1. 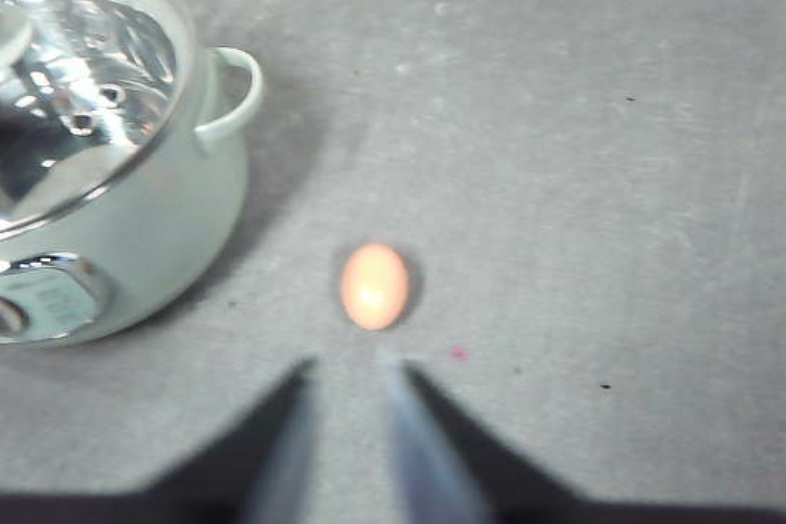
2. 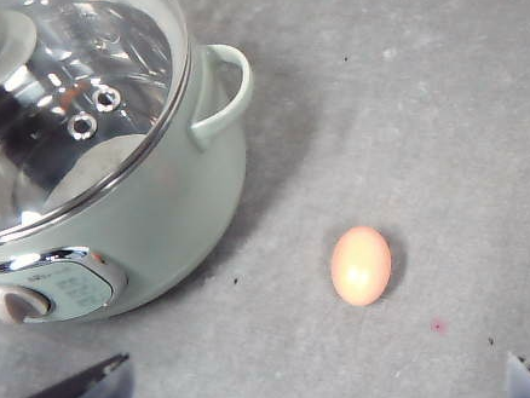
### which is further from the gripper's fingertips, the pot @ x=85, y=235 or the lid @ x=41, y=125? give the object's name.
The lid

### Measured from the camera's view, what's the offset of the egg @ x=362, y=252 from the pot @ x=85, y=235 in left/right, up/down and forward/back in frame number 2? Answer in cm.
Right by 16.6 cm, down by 0.9 cm, forward by 5.6 cm

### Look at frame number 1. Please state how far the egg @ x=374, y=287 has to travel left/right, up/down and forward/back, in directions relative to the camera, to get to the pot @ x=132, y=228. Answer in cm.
Left by 13.8 cm, up by 3.6 cm, back by 3.9 cm

